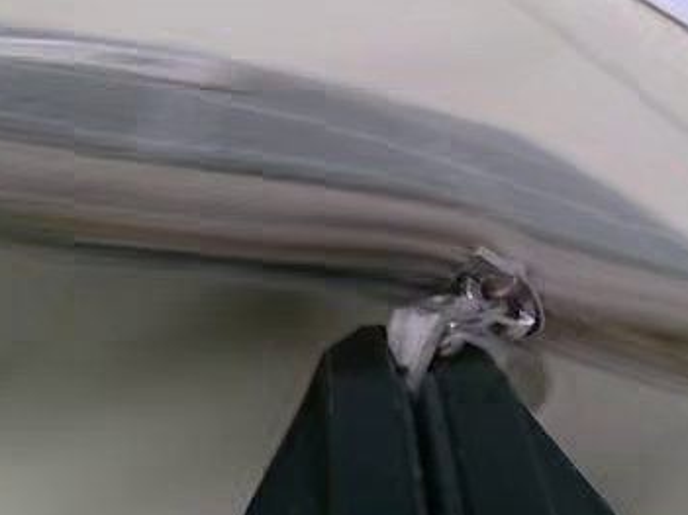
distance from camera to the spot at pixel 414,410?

Roughly 7.4 centimeters from the viewpoint.

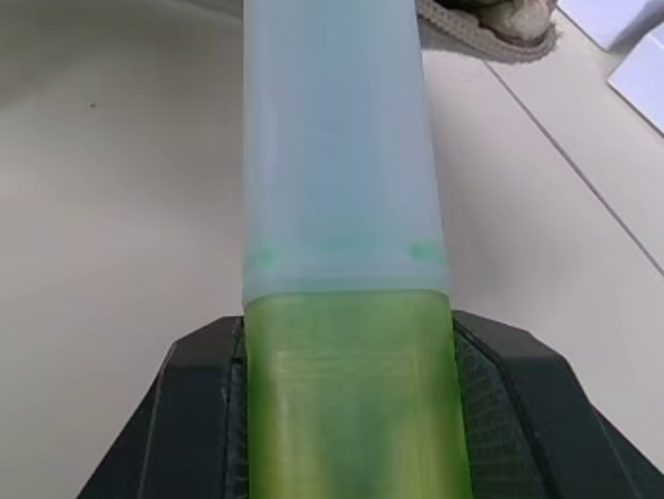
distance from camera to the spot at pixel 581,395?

Roughly 7.4 centimeters from the viewpoint.

